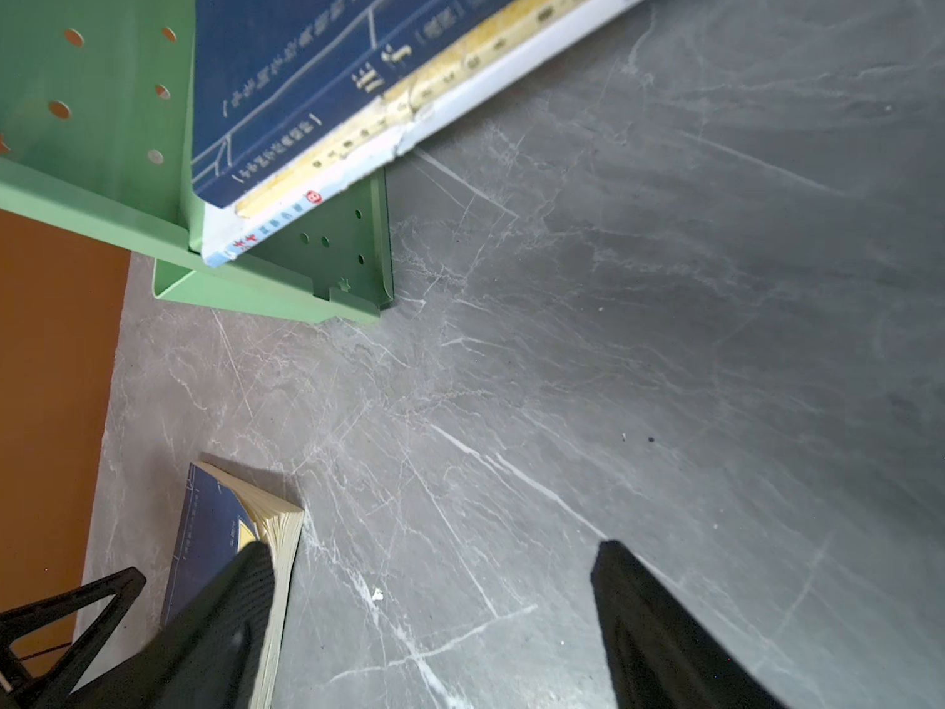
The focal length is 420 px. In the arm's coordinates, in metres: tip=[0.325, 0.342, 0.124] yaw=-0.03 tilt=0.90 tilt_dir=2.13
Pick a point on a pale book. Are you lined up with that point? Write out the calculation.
Pale book: at (494, 68)
Spot straight below the gripper: (581, 507)
Gap right in the image: about 0.030 m, after correcting for the viewing angle (in raw pixels, the point is left of the landing spot)
Gap up in the image: about 0.091 m
Image right, in the arm's axes = (cos(yaw), sin(yaw)) = (cos(-0.03), sin(-0.03)) = (1.000, -0.030)
Image up, in the arm's axes = (-sin(yaw), cos(yaw)) = (0.030, 1.000)
Move = gap right * image right + gap up * image up = 0.030 * (1.000, -0.030) + 0.091 * (0.030, 1.000) = (0.033, 0.090) m
Target = tip + move = (0.325, 0.342) + (0.033, 0.090) = (0.358, 0.432) m
Length of the move = sqrt(0.033^2 + 0.090^2) = 0.096 m
Lined up (within 0.02 m)? 0.096 >= 0.02, so no
